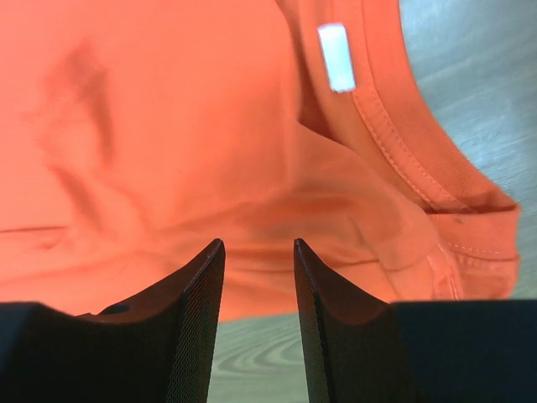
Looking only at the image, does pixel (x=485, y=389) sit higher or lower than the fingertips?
lower
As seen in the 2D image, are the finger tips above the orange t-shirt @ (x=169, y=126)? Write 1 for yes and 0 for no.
0
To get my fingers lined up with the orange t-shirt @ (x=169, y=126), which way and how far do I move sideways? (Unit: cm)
4.9 cm to the left
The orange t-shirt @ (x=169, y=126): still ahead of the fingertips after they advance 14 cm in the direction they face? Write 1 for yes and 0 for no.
0
